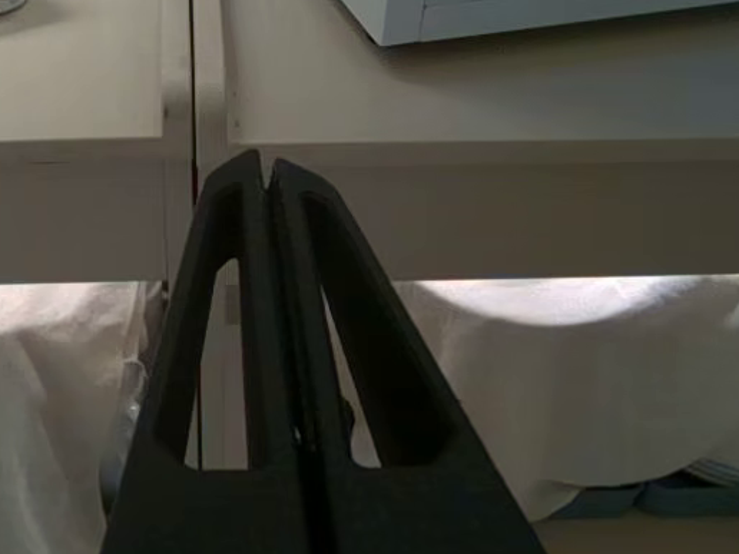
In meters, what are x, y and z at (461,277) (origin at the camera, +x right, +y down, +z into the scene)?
(0.048, -0.001, 0.537)

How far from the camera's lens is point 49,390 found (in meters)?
0.72

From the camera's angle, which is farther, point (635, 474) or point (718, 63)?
point (635, 474)

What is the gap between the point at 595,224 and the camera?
0.52 m

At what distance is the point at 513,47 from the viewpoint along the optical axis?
54.3 centimetres

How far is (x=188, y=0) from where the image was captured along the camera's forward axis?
502 mm

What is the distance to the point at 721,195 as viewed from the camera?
526mm

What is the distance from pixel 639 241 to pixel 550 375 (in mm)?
261

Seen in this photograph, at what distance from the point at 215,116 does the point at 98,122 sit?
61 mm

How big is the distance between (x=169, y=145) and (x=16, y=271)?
0.389ft

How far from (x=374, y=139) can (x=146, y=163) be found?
0.371 ft

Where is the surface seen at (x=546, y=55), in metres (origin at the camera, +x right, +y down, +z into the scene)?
(0.095, -0.123, 0.540)

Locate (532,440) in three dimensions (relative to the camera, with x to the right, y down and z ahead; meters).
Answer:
(0.127, 0.132, 0.815)

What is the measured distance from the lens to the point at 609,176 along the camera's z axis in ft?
1.65

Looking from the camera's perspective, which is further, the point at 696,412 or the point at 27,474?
the point at 696,412

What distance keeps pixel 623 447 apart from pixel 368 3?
19.17 inches

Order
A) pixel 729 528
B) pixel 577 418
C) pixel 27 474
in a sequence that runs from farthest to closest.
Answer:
pixel 729 528
pixel 577 418
pixel 27 474

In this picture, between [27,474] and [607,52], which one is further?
[27,474]

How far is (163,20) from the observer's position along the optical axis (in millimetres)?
481

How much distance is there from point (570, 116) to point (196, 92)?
0.19m

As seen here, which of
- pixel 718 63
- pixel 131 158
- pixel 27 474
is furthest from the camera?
pixel 27 474

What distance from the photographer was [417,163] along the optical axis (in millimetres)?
477

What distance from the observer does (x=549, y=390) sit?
78.8 cm
